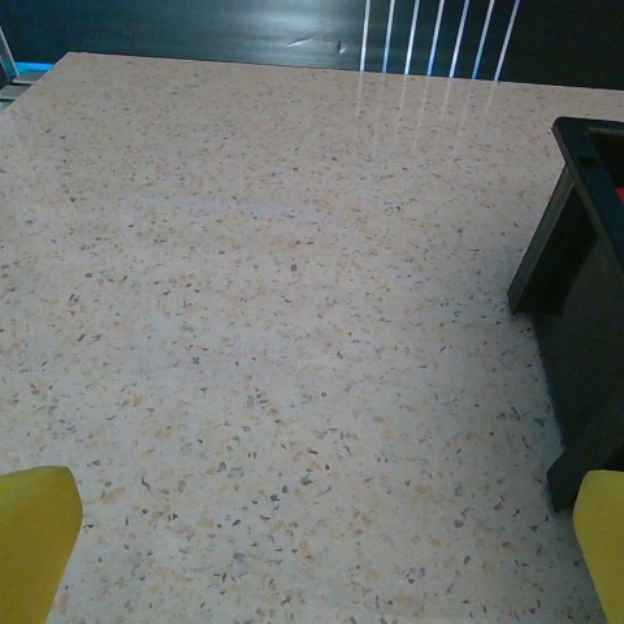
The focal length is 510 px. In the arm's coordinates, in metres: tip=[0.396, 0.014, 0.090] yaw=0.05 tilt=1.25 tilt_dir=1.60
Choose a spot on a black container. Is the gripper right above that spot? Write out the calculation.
Black container: pixel (605, 338)
Where the gripper would land: (311, 613)
Offset right in the picture ≈ 0.091 m
Offset up in the picture ≈ 0.068 m
Picture right, in the arm's axes = (cos(yaw), sin(yaw)) = (cos(0.05), sin(0.05)) = (0.999, 0.050)
Picture up, in the arm's axes = (-sin(yaw), cos(yaw)) = (-0.050, 0.999)
Move = offset right * picture right + offset up * picture up = 0.091 * (0.999, 0.050) + 0.068 * (-0.050, 0.999) = (0.088, 0.072) m
Goal = tip + move = (0.396, 0.014) + (0.088, 0.072) = (0.484, 0.086) m
Length of the move = sqrt(0.088^2 + 0.072^2) = 0.114 m
Lined up (within 0.02 m)? 0.114 >= 0.02, so no
